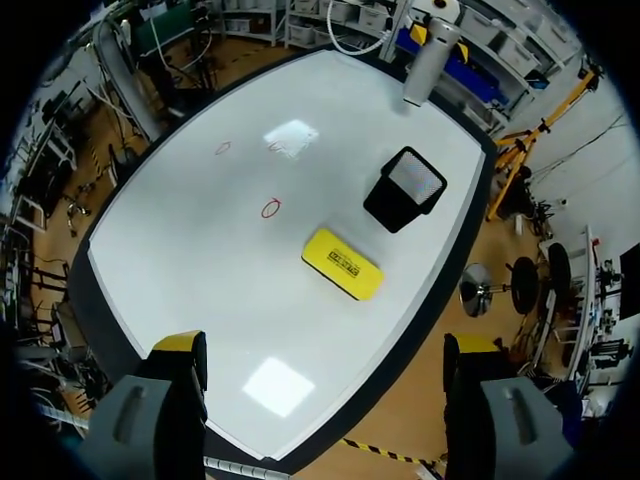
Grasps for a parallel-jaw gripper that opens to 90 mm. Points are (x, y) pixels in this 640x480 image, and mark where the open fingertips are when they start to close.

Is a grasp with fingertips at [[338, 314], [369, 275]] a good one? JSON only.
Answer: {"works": false, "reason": "finger_hits_object"}

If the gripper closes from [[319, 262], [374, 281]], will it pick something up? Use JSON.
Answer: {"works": false, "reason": "too_narrow"}

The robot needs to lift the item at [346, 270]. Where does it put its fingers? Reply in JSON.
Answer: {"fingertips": [[325, 288], [355, 248]]}

